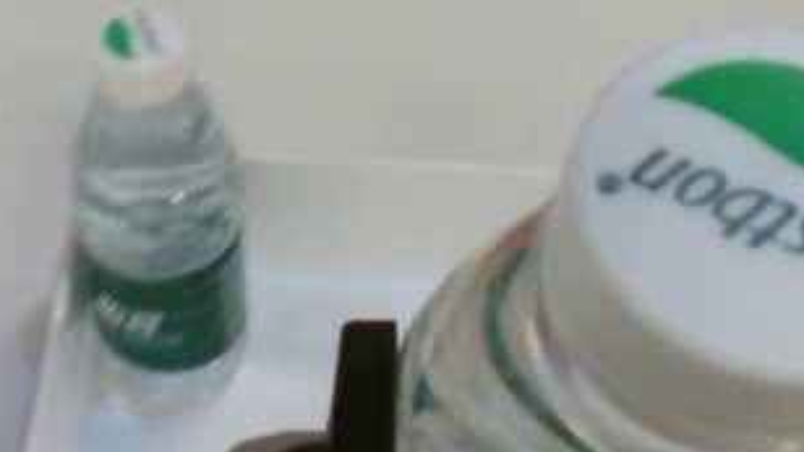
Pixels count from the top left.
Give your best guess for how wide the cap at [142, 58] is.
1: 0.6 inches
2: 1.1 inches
2
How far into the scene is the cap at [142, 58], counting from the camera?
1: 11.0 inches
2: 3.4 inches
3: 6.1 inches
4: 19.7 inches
4
